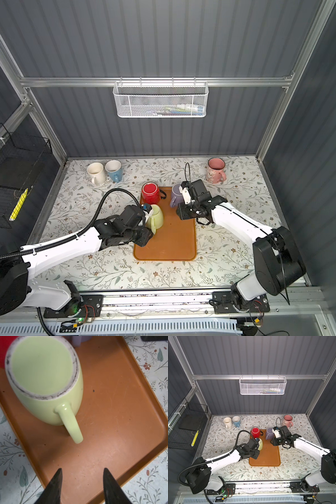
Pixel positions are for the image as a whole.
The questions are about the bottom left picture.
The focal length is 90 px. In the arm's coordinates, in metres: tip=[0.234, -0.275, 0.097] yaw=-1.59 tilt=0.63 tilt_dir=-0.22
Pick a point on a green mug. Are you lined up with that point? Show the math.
Green mug: pixel (41, 369)
Where the gripper would land if it went straight down: (75, 456)
Error right in the picture ≈ -0.037 m
Error up in the picture ≈ 0.086 m
Picture right, in the arm's axes = (cos(yaw), sin(yaw)) = (cos(-1.59), sin(-1.59)) = (-0.019, -1.000)
Picture up, in the arm's axes = (-sin(yaw), cos(yaw)) = (1.000, -0.019)
Move = error right * picture right + error up * picture up = -0.037 * (-0.019, -1.000) + 0.086 * (1.000, -0.019) = (0.087, 0.035) m
New position = tip + move = (0.234, -0.275) + (0.087, 0.035) = (0.321, -0.240) m
Distance to move = sqrt(0.087^2 + 0.035^2) = 0.094 m
Lined up (within 0.02 m)? 0.094 >= 0.02, so no
